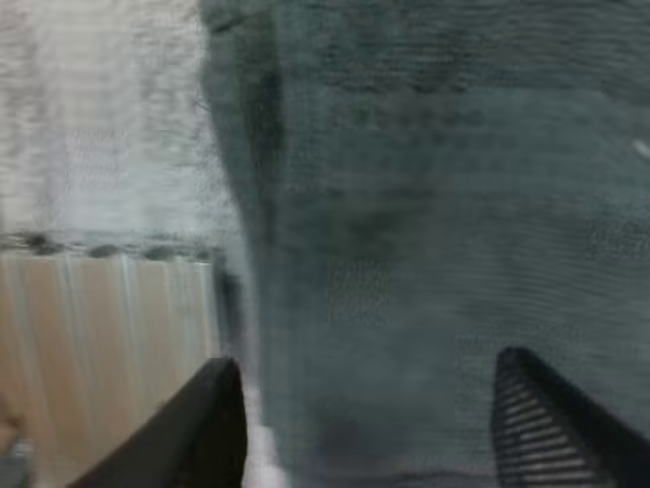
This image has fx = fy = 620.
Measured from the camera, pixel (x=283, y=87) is 20 centimetres away.
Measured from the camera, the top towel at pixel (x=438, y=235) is 21 centimetres away.
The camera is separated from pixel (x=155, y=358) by 24 centimetres.
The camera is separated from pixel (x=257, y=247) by 22 centimetres.
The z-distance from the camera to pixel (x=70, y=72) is 20 centimetres.
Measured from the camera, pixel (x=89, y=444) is 25 centimetres away.
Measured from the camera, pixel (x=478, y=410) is 24 centimetres away.
